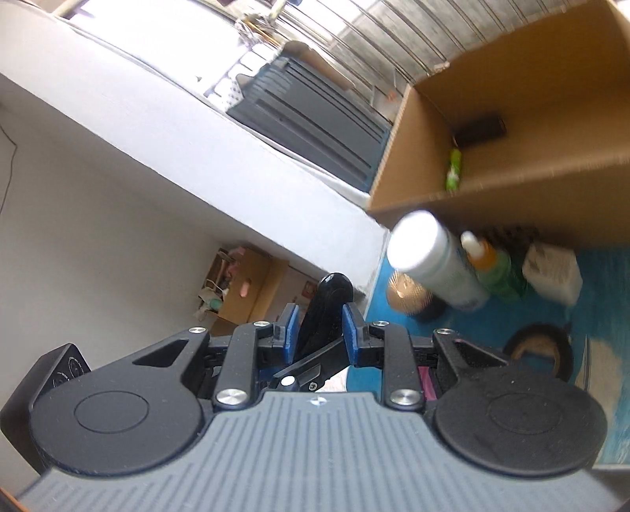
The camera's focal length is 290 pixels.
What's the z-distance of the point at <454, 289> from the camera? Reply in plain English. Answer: The estimated depth of the point at <454, 289> from the camera is 25 centimeters.
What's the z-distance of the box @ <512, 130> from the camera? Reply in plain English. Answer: The estimated depth of the box @ <512, 130> from the camera is 33 centimeters.
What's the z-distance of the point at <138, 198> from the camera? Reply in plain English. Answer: The estimated depth of the point at <138, 198> from the camera is 126 centimeters.
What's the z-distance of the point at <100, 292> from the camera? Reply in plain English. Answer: The estimated depth of the point at <100, 292> from the camera is 117 centimeters.
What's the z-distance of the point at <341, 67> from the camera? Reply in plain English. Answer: The estimated depth of the point at <341, 67> from the camera is 187 centimeters.
